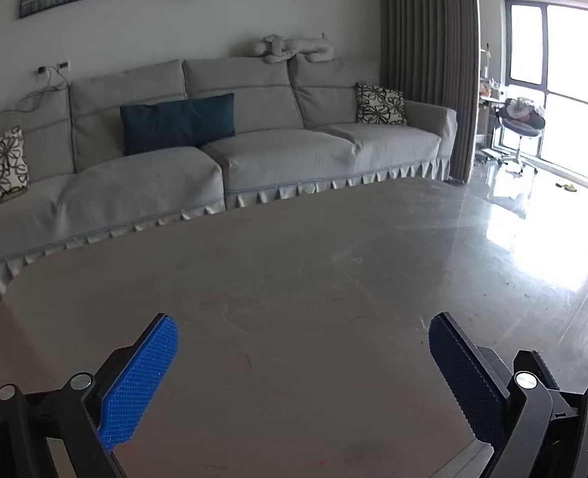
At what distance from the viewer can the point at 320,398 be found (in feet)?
1.018

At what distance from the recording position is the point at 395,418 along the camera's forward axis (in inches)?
10.96

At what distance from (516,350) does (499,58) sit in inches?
162.07

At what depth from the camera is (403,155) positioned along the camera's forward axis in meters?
1.739

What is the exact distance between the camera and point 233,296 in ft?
1.540

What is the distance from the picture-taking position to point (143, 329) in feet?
1.308

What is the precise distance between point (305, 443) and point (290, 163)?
1283 mm

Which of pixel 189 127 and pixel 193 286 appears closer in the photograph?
pixel 193 286

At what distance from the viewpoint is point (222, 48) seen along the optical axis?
1782 mm

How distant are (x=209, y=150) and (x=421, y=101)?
5.879 ft

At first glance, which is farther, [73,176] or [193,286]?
[73,176]

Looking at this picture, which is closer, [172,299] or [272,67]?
[172,299]

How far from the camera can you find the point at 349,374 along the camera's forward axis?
33.7cm

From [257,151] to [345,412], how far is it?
1.257m

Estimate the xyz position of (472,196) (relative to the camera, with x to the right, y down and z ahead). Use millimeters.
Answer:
(549, -129, 832)

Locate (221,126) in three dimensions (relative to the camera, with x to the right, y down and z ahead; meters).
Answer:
(-0.402, -0.621, 1.592)

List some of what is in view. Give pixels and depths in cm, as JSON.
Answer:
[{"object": "grey table", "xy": [300, 299], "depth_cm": 46.4}]

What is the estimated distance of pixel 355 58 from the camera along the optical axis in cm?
217.5
